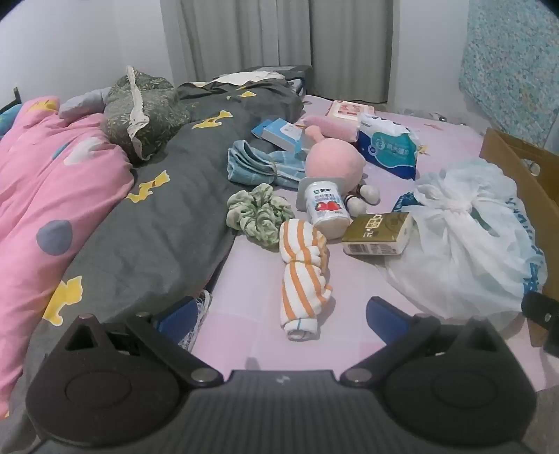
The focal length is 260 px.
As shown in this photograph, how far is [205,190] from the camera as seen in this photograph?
0.32m

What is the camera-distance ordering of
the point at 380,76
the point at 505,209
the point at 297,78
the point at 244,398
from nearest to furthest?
the point at 244,398
the point at 505,209
the point at 297,78
the point at 380,76

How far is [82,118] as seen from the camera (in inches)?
20.82

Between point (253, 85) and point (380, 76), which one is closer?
point (253, 85)

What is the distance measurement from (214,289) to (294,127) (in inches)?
13.39

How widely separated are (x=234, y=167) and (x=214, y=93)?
564 mm

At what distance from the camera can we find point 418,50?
4.695 ft

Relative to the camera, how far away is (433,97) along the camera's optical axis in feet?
5.43

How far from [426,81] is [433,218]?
82.40 inches

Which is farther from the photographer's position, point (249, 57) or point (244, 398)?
point (249, 57)

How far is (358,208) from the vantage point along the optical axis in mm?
337

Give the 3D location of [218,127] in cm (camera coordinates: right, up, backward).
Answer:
(-10.9, 19.0, -41.5)

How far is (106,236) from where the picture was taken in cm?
26.1

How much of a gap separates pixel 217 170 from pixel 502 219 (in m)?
0.36

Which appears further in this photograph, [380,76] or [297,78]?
[380,76]

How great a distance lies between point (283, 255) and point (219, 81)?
0.74 m

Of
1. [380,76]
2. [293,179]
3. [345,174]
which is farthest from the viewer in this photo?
[380,76]

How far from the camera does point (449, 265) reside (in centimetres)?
21.4

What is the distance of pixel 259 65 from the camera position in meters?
2.07

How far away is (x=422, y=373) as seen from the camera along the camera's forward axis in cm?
5.5

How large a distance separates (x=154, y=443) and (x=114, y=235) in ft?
0.95

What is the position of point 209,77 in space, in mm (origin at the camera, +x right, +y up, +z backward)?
(-739, 1644, -2246)

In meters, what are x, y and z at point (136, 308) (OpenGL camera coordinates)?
(-0.128, -0.063, -0.199)
